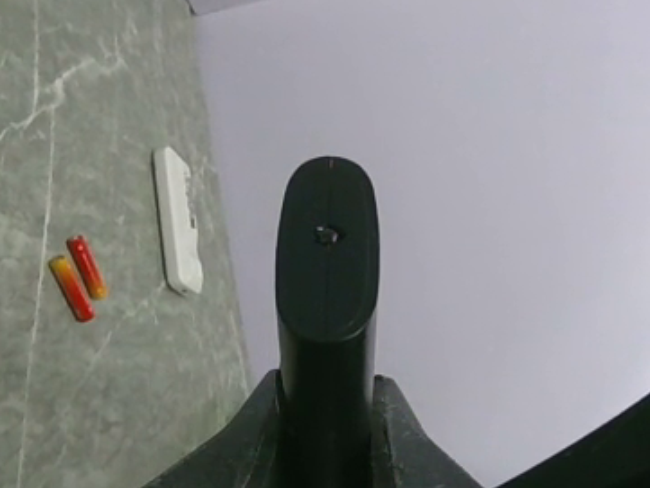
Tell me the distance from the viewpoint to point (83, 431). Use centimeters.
41.8 centimeters
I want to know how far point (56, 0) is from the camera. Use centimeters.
53.0 centimeters
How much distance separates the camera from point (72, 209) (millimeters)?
475 millimeters
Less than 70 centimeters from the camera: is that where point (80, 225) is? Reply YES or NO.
YES
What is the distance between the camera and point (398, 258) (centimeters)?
85.3 centimeters
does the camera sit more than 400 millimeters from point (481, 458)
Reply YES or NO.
YES
